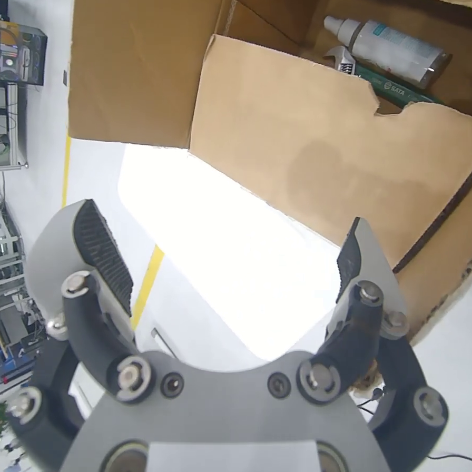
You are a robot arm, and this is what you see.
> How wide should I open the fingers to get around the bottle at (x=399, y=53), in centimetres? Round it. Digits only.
4
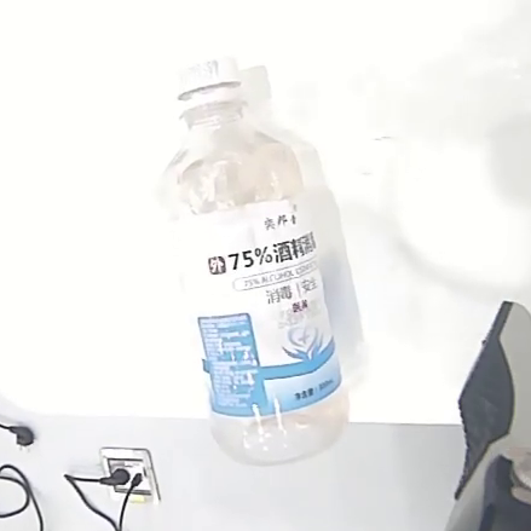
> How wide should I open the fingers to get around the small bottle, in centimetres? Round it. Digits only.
6
